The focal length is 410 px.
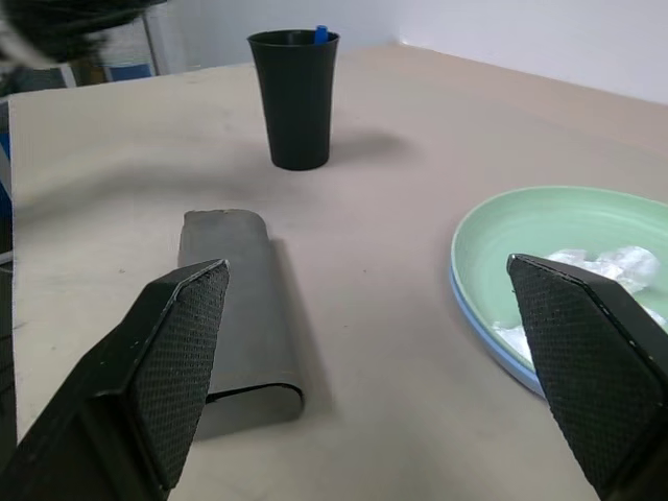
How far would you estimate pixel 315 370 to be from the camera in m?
0.219

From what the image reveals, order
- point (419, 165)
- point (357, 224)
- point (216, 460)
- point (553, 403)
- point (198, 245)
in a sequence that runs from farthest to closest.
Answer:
point (419, 165) → point (357, 224) → point (198, 245) → point (216, 460) → point (553, 403)

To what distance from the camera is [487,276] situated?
0.841ft

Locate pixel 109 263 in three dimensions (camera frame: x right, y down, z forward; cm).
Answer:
(-15.8, 1.0, 29.2)

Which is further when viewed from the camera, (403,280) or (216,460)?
(403,280)

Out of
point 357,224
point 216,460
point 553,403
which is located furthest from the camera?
point 357,224

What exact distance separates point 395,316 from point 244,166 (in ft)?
0.805

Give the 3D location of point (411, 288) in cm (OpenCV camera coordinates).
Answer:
(5.3, 2.5, 26.4)

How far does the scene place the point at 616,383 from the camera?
64 millimetres

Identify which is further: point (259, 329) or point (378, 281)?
point (378, 281)

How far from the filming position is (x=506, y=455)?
17.6cm

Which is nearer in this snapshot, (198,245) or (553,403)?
(553,403)

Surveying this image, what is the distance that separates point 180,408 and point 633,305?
80 mm

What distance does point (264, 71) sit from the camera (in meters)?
0.357

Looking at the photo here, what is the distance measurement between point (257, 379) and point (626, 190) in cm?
35.9

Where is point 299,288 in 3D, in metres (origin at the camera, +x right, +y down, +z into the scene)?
(-0.020, 0.025, 0.269)

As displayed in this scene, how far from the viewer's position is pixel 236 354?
0.188 meters

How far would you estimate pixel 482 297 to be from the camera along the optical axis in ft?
0.784

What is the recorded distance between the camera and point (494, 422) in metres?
0.189

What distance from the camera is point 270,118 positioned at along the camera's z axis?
387 mm

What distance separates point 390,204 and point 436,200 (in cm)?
4.0

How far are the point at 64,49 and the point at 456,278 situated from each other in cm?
29.8

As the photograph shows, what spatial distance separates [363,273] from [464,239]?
0.230ft
